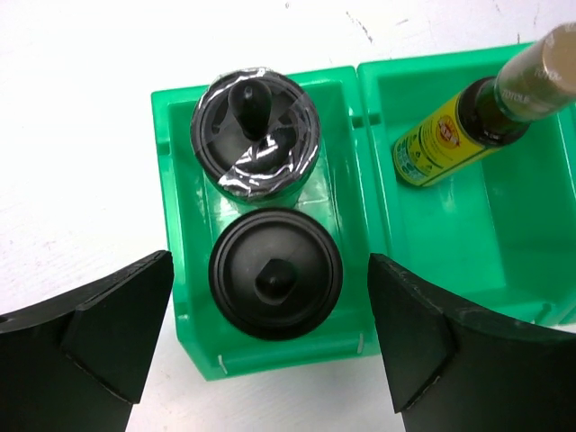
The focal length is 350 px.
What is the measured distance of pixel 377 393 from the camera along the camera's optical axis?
26.2 centimetres

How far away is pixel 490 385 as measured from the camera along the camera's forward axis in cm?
6.1

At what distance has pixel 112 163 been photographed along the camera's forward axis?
275mm

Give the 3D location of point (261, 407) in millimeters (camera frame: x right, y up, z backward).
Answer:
(-15, -139, -260)

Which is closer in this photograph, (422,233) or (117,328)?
(117,328)

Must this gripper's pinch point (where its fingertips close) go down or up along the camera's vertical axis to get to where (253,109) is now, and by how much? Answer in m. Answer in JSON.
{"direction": "up", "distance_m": 0.058}

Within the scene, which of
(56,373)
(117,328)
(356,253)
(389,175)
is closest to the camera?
(56,373)

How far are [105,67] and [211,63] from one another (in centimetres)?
8.6

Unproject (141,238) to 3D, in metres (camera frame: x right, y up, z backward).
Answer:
(-0.107, -0.014, -0.270)

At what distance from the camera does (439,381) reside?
0.263ft

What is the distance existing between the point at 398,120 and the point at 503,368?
240mm

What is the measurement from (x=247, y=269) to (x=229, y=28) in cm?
22.3

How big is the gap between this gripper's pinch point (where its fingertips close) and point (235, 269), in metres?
0.017

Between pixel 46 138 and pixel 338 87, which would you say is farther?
pixel 46 138

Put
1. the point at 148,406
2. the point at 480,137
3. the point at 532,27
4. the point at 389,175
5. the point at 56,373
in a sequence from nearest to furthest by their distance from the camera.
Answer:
the point at 56,373, the point at 480,137, the point at 389,175, the point at 148,406, the point at 532,27

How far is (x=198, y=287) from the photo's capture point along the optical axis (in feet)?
0.675

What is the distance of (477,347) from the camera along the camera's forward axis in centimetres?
6.4

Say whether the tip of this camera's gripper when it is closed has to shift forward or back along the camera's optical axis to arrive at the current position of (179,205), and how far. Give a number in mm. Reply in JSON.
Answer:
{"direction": "forward", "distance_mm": 47}

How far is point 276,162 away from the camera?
16.2 cm

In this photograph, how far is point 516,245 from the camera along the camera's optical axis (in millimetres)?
249

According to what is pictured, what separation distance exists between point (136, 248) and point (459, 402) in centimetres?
24.7

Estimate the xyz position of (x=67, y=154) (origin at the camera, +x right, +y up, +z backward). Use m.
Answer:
(-0.168, 0.051, -0.275)

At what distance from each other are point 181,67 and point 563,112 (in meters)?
0.264

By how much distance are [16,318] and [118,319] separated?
0.028 metres

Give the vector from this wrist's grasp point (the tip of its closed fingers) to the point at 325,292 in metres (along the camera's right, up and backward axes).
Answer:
(0.025, -0.016, -0.009)

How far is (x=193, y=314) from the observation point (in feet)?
0.630
